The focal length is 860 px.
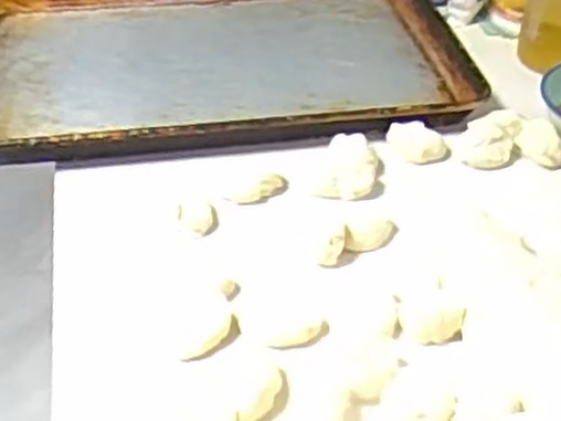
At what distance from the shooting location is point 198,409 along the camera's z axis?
2.228 ft

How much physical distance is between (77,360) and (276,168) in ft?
1.053

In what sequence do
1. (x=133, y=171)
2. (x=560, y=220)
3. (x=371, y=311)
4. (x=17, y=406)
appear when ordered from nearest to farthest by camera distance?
1. (x=371, y=311)
2. (x=560, y=220)
3. (x=133, y=171)
4. (x=17, y=406)

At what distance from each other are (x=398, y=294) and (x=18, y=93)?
0.566m

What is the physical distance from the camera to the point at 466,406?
0.656 metres

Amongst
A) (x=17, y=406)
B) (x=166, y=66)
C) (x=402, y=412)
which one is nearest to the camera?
(x=402, y=412)

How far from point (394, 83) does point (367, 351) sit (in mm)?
441

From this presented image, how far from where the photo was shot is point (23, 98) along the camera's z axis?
3.453 ft

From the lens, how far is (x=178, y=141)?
932mm

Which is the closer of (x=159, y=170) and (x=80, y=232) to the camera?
(x=80, y=232)

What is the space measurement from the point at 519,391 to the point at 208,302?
0.905 ft

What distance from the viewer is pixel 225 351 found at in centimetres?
73.0

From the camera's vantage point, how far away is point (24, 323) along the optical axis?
195.4 cm

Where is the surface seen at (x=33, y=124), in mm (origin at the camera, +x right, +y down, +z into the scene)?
(-291, -102, 1009)

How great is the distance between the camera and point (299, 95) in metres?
1.060

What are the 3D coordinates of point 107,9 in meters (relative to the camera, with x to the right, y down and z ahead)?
(-0.253, -0.295, 1.250)

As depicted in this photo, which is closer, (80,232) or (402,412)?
(402,412)

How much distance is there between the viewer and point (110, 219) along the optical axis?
2.835 feet

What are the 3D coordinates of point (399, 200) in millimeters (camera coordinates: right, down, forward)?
(124, -10, 890)

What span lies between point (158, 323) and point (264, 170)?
0.822 feet

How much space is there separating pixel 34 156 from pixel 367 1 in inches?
21.98

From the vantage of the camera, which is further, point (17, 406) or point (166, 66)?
point (17, 406)

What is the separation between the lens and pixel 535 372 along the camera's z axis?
67.3 cm
